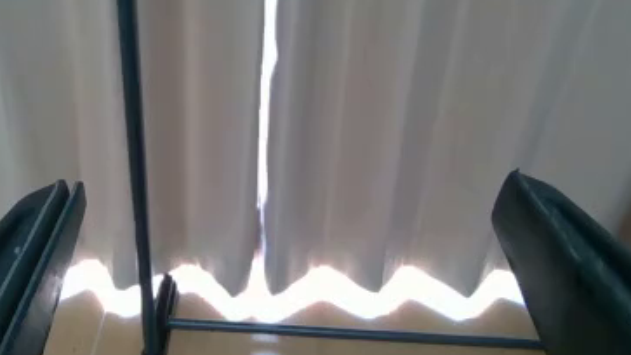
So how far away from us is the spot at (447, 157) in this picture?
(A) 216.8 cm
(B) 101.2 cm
B
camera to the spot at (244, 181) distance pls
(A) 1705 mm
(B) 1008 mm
B
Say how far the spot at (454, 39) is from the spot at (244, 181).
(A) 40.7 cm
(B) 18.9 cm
A
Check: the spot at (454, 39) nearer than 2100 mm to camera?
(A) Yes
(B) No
A
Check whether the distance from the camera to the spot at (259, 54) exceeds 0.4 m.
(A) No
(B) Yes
B
